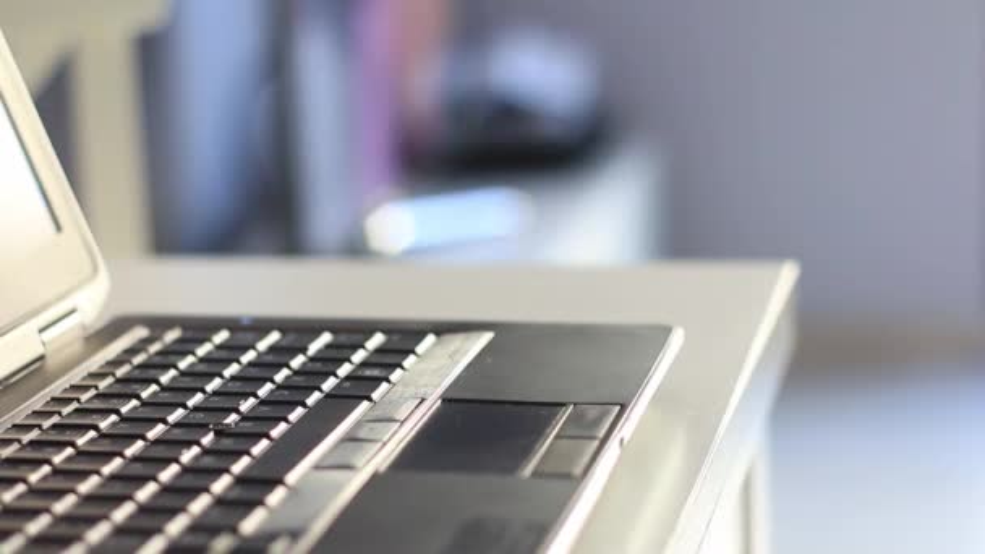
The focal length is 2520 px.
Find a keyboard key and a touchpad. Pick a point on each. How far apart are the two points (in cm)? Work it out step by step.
Keyboard key: pixel (303, 439), depth ≈ 86.5 cm
Touchpad: pixel (478, 438), depth ≈ 86.6 cm
Offset in the image plane ≈ 6.0 cm
Depth offset = 86.6 − 86.5 = 0.1 cm
Straight-line distance = √(offset in the image plane² + depth offset²) = √(6.0² + 0.1²) = 6.0 cm
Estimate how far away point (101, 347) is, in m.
1.02
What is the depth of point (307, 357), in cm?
97.9
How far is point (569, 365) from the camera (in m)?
0.96
